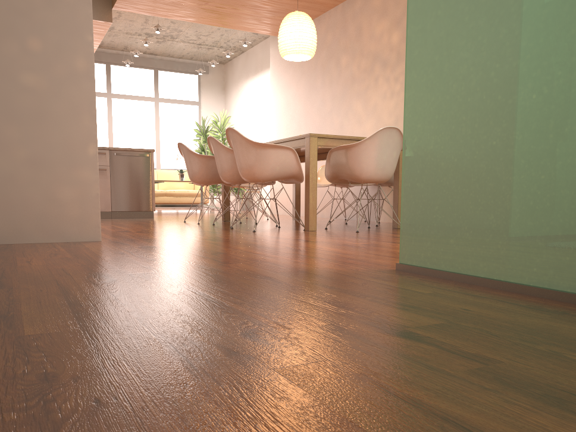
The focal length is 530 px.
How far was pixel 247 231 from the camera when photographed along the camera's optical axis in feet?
14.3

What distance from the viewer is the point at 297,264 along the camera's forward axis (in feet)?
7.28

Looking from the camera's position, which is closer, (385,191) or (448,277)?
(448,277)

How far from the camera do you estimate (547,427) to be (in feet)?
2.06

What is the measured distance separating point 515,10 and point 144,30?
9.72 meters

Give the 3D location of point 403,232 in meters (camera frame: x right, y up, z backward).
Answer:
(0.45, -0.06, -2.04)

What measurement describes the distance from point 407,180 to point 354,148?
7.89ft

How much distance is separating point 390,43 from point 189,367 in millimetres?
5946

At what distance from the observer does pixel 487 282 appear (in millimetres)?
1663

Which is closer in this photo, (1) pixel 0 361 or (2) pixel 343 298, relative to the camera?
(1) pixel 0 361

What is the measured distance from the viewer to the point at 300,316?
1.24m

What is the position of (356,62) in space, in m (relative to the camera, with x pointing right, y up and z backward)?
(0.86, 1.92, -6.81)

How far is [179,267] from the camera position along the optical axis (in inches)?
82.9

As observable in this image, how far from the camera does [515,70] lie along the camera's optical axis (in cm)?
160

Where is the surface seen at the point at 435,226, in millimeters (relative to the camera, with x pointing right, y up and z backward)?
(529, -38, -1887)

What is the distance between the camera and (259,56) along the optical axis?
11.1m

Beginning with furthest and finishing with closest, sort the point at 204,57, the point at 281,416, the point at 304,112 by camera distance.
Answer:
1. the point at 204,57
2. the point at 304,112
3. the point at 281,416

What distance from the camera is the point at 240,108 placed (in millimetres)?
11976

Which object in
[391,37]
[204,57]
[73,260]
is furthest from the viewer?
[204,57]

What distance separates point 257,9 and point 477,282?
6457 millimetres

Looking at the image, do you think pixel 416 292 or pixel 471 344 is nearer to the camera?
pixel 471 344

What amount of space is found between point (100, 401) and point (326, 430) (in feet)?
1.04

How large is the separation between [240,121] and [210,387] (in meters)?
11.5
